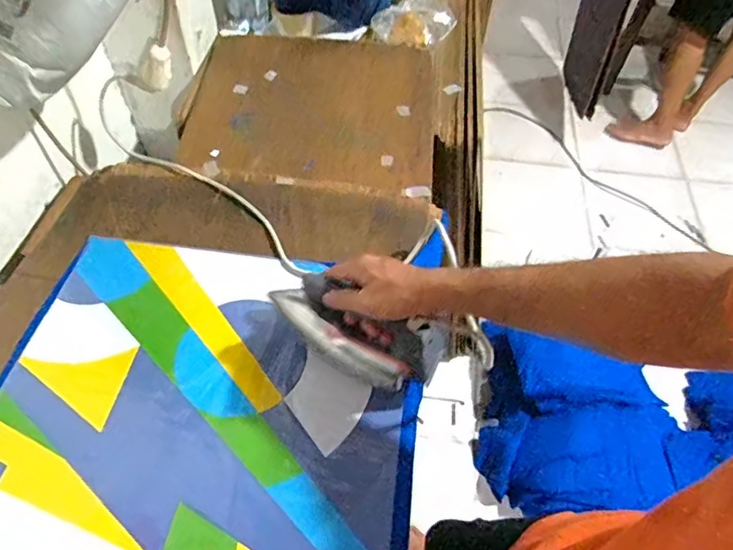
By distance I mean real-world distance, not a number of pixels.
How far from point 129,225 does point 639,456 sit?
121.4 cm

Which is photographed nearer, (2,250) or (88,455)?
(88,455)

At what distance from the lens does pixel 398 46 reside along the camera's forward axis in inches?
44.80

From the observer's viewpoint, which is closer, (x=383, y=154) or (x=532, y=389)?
(x=383, y=154)

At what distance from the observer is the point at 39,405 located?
2.068 ft

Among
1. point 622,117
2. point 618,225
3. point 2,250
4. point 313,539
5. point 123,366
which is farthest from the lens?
point 622,117

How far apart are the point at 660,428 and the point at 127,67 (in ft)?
4.776

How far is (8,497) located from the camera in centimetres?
56.4

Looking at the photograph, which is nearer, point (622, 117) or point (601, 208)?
point (601, 208)

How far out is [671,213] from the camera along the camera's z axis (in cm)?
206.7

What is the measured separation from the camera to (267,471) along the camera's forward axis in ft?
1.947

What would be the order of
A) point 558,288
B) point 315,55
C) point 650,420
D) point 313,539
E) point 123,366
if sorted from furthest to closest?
point 650,420, point 315,55, point 123,366, point 313,539, point 558,288

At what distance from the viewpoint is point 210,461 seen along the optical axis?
605 millimetres

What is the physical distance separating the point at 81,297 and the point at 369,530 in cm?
50.3

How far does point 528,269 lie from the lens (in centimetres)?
46.9

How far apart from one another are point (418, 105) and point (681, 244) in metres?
1.416

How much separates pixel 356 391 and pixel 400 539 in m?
0.172

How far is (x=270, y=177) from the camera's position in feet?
2.984

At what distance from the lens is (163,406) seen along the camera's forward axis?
0.641 meters

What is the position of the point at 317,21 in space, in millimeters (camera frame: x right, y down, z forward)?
(-108, -554, 1179)

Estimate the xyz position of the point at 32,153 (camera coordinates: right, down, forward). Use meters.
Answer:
(-0.574, -0.208, 0.895)

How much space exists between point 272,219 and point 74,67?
0.344 metres

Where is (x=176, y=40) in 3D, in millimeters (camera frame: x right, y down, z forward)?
(-361, -443, 1007)
